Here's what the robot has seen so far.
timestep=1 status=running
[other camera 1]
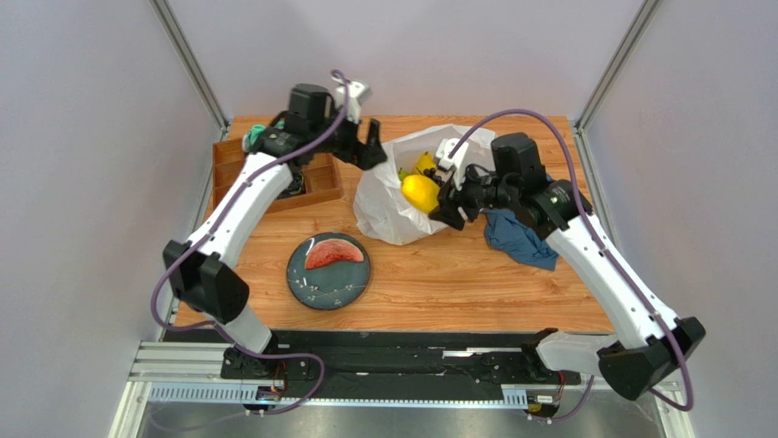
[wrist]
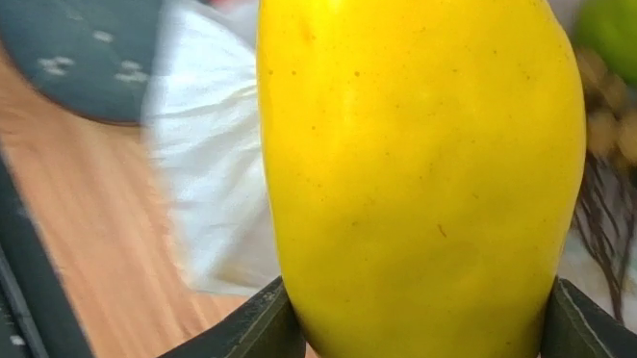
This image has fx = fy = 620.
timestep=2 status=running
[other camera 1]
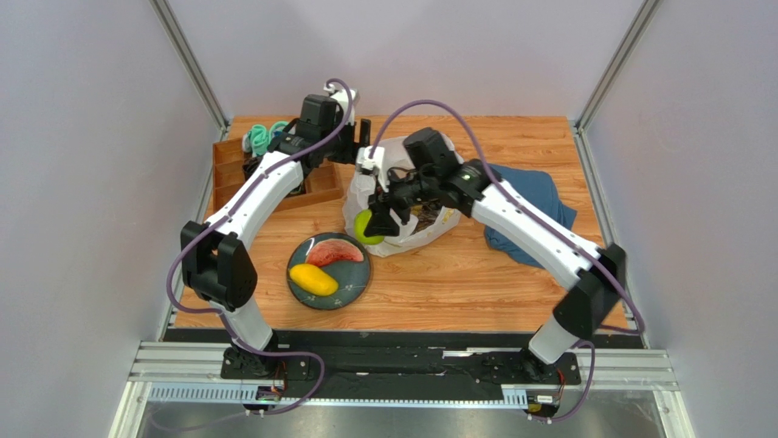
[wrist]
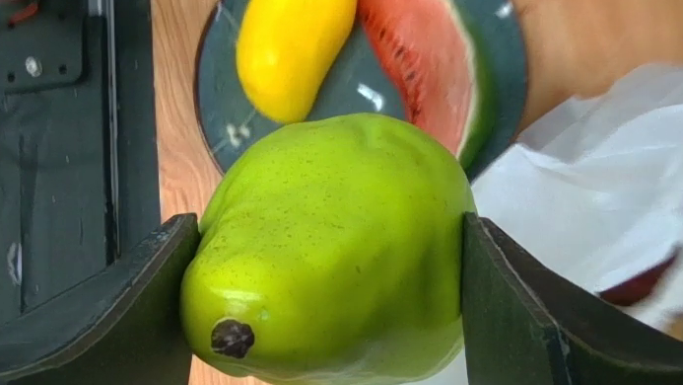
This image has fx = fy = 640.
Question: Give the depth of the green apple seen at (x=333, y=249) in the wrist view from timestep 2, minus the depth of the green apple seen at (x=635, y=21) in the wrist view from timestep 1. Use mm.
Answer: -216mm

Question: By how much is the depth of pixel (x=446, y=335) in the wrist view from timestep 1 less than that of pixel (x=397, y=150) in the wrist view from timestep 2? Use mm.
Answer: 30mm

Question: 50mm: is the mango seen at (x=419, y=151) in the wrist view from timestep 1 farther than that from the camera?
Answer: Yes

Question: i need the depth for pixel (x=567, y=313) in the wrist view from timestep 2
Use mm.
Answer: 90mm

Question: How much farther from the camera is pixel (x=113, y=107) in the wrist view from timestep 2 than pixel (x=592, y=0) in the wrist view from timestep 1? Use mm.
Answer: 104mm

